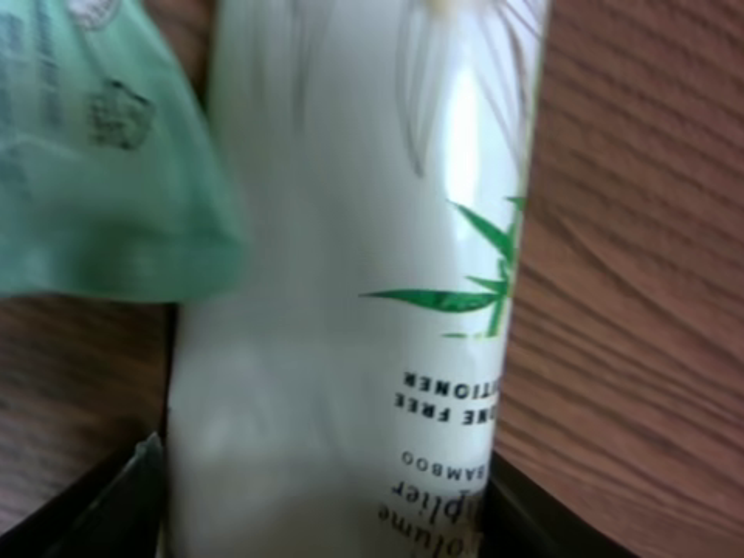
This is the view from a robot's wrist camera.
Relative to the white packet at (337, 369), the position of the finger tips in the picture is lower.
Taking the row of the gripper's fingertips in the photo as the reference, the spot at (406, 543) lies below it.
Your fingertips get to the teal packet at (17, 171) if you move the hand 0.049 meters left, 0.052 meters up and 0.014 meters forward.
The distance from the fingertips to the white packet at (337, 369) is 0.026 meters.
